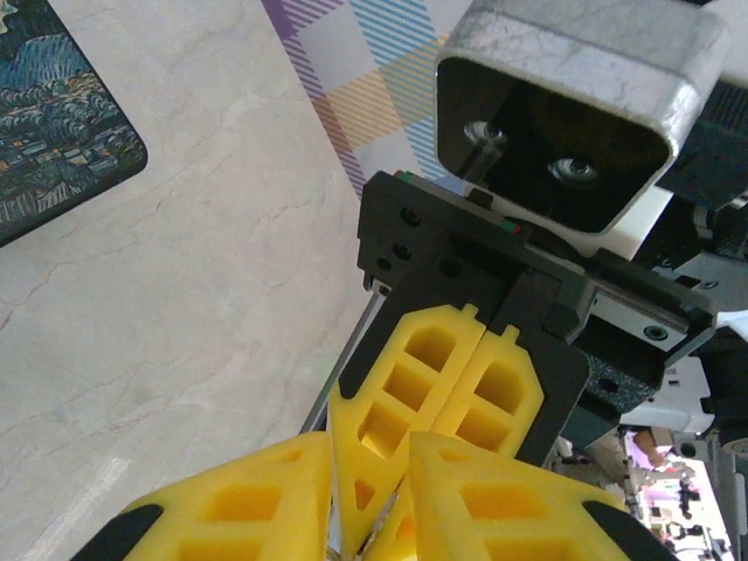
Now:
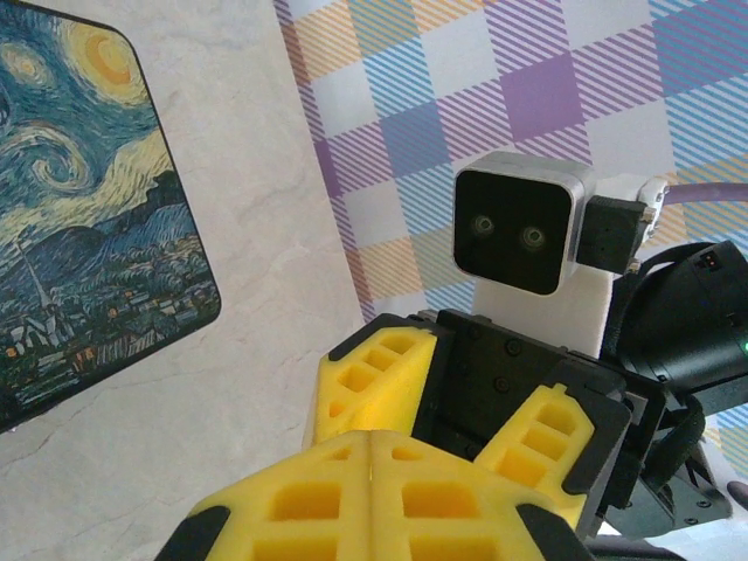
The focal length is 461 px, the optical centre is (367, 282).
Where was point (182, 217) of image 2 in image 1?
[66, 51]
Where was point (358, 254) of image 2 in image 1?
[327, 100]
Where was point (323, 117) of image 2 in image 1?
out of view
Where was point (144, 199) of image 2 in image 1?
[3, 28]
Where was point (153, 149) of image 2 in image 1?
out of view
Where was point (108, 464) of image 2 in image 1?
[85, 335]
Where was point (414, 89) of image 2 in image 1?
out of view
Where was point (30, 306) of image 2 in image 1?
out of view
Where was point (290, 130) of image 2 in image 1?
out of view
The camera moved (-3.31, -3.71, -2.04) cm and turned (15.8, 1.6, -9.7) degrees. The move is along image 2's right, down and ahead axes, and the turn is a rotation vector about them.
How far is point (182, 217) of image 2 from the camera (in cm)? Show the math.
Match in image 1: (66, 51)
Lens distortion: small
Without the rotation = (66, 51) rotated by (-15.8, -1.6, 9.7) degrees = (109, 148)
Parallax in x = 109 − 182 = -73 px
Pixels from centre = 109 − 367 = -258 px
Depth = (focal length × move right − pixels from centre × move ahead) / parallax = (461 × (-3.31) − (-258) × (-2.04)) / (-73) = (-1525.91 − 526.32) / (-73) = -2052.23 / (-73) = 28.1 cm
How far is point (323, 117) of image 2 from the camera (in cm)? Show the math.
Match in image 1: out of view, so can't triangulate
Estimated depth ≈ 70.5 cm
